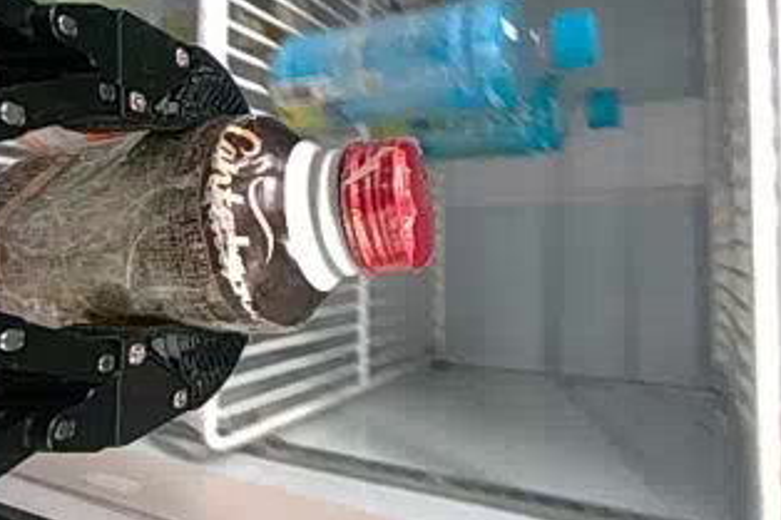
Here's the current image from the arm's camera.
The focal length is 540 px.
Which side is the red cap @ column 386, row 207 on compared to the bottle @ column 205, row 225 in the image, right or left? Answer in JSON.
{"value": "right"}
Quick one: the red cap @ column 386, row 207 wider than 1 centimeter? Answer in JSON.
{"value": true}
